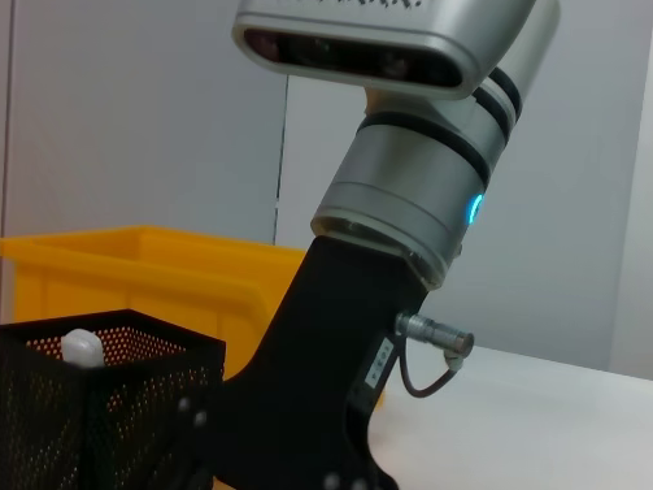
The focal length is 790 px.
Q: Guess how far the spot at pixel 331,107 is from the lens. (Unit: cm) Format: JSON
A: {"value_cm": 91.7}
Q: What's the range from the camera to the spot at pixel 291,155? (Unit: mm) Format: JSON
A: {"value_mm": 931}
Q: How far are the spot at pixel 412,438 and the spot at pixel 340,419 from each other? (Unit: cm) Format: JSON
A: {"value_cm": 33.1}
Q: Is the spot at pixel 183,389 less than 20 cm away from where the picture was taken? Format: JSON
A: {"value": false}
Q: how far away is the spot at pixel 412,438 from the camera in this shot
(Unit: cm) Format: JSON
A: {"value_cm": 55.5}
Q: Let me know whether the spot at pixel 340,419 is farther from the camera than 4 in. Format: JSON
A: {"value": true}
